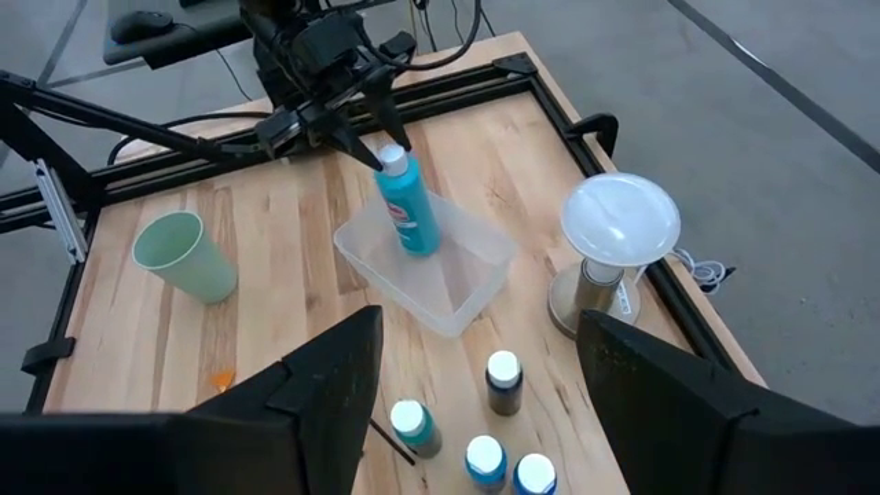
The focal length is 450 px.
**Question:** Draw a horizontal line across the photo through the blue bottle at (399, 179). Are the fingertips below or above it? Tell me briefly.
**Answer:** In the photo, the fingertips are below the blue bottle at (399, 179).

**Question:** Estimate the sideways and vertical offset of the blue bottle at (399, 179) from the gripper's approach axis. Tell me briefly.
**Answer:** Shift 5.4cm left and 3.8cm down.

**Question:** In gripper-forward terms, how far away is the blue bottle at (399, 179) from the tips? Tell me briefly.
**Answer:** Looks like 35.6cm.

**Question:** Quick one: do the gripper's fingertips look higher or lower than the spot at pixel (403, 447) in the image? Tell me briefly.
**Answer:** In the image, the gripper's fingertips appear higher than the spot at pixel (403, 447).

